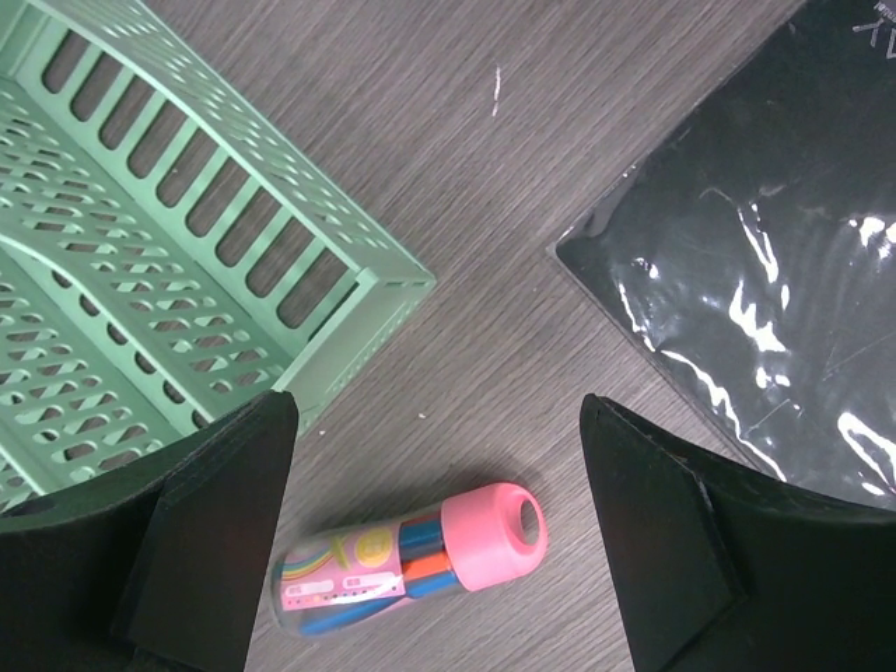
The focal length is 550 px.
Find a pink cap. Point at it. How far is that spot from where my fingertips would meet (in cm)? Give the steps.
Where the fingertips would meet: at (436, 406), depth ≈ 14.9 cm
Pink cap: at (490, 552), depth ≈ 23.4 cm
Ahead = object depth - fingertip depth = 23.4 - 14.9 = 8.5 cm
Right of the fingertips ≈ 2.1 cm
Down from the fingertips ≈ 7.3 cm
Straight-line distance = √(ahead² + right² + down²) = √(8.5² + 2.1² + 7.3²) = 11.4 cm
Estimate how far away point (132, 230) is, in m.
0.268
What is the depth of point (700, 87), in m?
0.236
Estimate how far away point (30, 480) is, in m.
0.220
